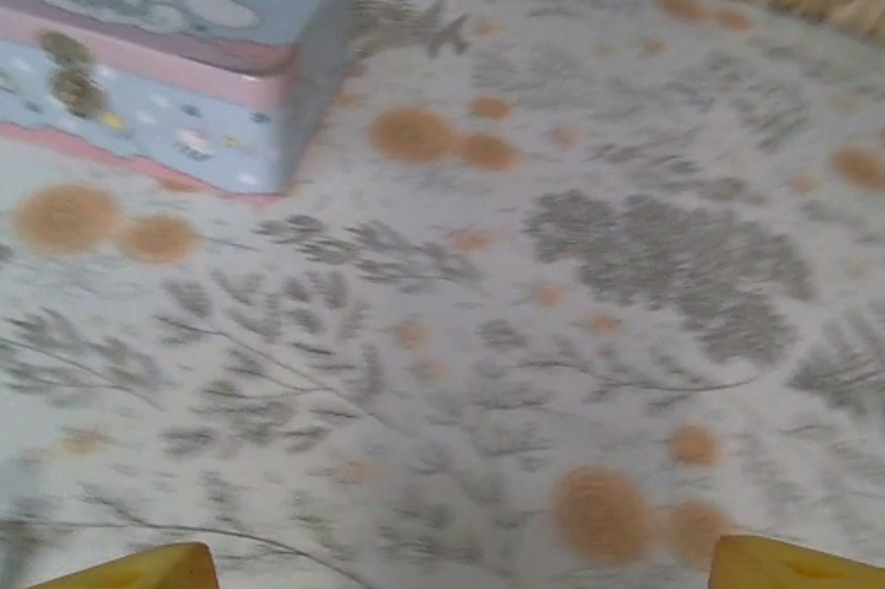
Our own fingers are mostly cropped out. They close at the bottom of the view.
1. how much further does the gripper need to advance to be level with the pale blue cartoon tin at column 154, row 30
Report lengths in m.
0.226
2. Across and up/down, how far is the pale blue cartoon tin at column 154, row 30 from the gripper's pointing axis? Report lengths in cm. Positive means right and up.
-12.0, 5.8
